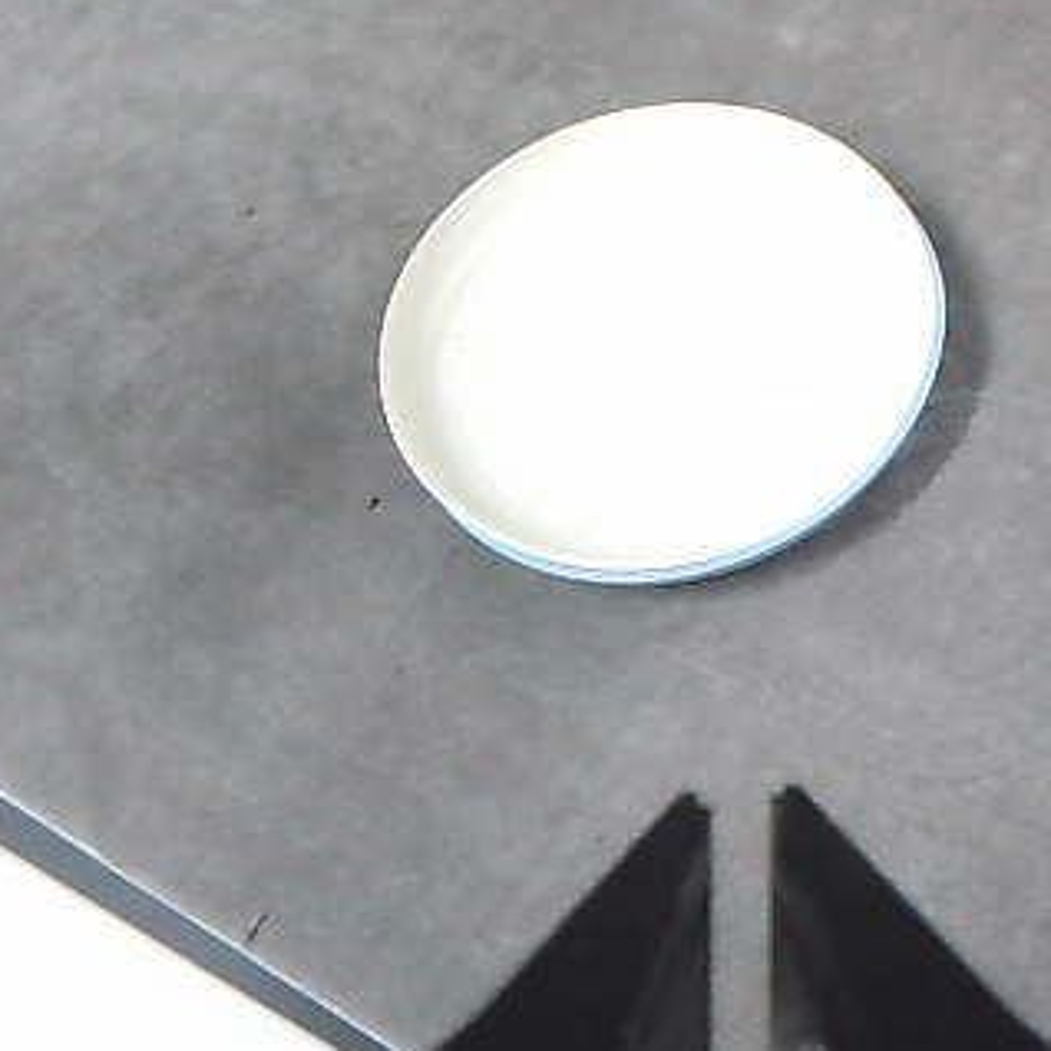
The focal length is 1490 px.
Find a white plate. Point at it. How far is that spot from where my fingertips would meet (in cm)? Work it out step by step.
Where the fingertips would meet: pixel (746, 842), depth ≈ 12.3 cm
White plate: pixel (659, 348), depth ≈ 54.4 cm
Forward = object depth - fingertip depth = 54.4 - 12.3 = 42.1 cm
Right of the fingertips ≈ -2.8 cm
Down from the fingertips ≈ -7.9 cm
Distance = √(forward² + right² + down²) = √(42.1² + (-2.8)² + (-7.9)²) = 42.9 cm
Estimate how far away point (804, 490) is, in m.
0.501
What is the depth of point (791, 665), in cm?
48.1
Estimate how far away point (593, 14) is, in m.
0.673
